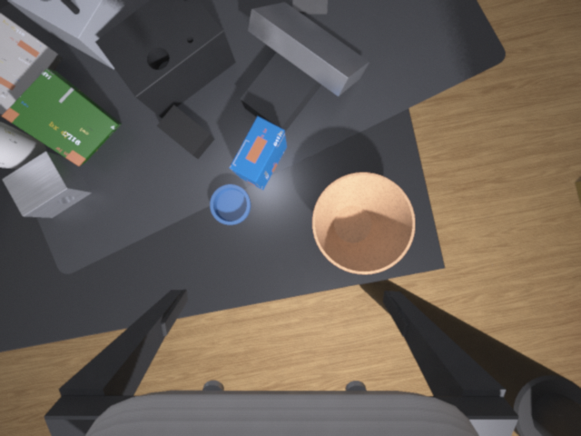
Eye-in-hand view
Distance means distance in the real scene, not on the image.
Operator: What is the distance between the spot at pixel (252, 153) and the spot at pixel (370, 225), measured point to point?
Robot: About 17.2 centimetres
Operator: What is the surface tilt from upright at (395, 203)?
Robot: About 25°
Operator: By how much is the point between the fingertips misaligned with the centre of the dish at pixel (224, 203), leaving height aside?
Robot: About 10.4 centimetres
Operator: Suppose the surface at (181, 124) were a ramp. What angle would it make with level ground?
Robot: About 0°
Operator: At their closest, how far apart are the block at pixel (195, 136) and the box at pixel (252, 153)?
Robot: About 5.8 centimetres
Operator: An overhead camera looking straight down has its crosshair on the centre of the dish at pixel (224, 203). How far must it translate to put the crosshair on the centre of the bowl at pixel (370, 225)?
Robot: About 15.9 centimetres
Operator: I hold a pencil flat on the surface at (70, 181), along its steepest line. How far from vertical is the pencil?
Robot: About 0°
